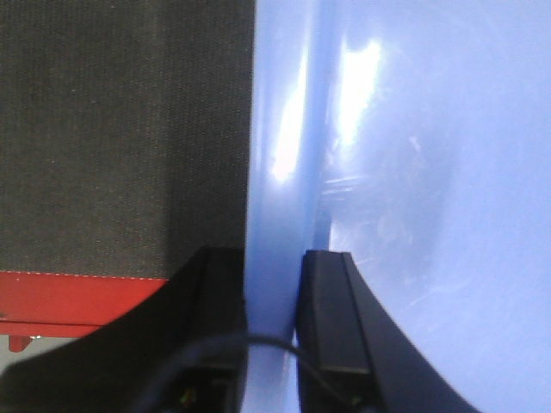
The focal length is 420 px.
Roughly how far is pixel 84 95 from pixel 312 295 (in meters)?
0.197

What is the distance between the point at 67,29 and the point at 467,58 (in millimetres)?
189

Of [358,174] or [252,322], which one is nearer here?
[252,322]

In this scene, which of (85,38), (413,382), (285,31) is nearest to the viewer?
(413,382)

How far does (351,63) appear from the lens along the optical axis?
0.497 ft

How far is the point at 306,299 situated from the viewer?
94 mm

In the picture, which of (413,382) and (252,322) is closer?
(413,382)

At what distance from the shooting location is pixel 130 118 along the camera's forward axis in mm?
235

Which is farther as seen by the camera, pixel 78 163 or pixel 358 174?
pixel 78 163

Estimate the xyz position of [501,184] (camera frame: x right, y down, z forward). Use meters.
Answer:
(0.086, -0.001, 0.156)

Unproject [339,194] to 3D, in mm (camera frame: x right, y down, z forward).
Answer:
(28, 2, 164)

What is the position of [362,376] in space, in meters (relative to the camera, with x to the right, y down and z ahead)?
(0.016, 0.031, 0.069)

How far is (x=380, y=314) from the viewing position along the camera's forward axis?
0.086 meters

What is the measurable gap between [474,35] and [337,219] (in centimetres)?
8.0

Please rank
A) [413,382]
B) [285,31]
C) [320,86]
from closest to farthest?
[413,382] < [285,31] < [320,86]

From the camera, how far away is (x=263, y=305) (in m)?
0.098

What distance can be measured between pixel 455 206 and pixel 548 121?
0.143 feet

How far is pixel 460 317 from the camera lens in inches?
6.69

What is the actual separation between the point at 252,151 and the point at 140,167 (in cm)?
14.6

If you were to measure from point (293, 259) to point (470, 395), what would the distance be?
131 millimetres

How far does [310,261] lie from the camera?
0.105 m

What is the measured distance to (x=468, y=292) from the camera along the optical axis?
0.166 metres

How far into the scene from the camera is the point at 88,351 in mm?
66
